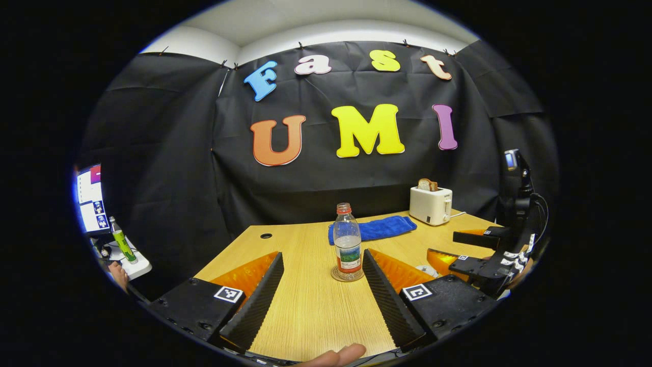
**Question:** Give me the depth of the coaster located at <347, 279>. (Unit: millimetres)
**Answer:** Somewhere near 326mm.

**Question:** What's the depth of the bottle located at <348, 249> in this frame? (Unit: millimetres)
**Answer:** About 322mm.

**Question:** Tell me the distance from the camera to the spot at <200, 225>. (Unit: millimetres)
**Answer:** That's 606mm.

